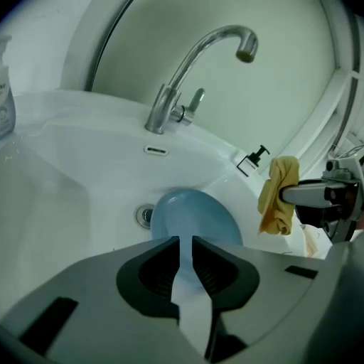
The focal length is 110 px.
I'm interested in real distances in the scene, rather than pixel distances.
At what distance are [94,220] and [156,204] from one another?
0.475 ft

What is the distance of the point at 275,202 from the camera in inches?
5.45

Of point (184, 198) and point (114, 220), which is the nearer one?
point (114, 220)

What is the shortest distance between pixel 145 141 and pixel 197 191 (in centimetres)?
19.7

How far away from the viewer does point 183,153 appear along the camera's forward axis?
25.9 centimetres

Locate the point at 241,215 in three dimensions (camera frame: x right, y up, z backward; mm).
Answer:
(205, -115, -333)

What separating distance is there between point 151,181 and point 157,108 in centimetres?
17.1

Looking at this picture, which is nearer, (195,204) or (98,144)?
(98,144)

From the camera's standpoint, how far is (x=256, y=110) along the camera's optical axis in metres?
0.447

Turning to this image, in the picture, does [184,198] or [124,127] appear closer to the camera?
[124,127]

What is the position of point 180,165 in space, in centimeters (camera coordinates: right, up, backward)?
(-0.5, 4.4, -27.6)

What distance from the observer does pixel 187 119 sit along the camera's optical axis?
240mm

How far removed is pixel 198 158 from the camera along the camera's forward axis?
11.38 inches

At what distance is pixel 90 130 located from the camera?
144 millimetres

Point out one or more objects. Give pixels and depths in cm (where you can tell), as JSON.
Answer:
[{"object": "plate", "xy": [194, 217]}, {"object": "metal drain", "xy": [143, 215], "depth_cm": 23.6}, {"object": "cloth", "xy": [279, 196], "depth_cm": 13.3}]

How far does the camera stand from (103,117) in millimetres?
176

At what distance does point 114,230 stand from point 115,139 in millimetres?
177

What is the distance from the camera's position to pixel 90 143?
15.7cm
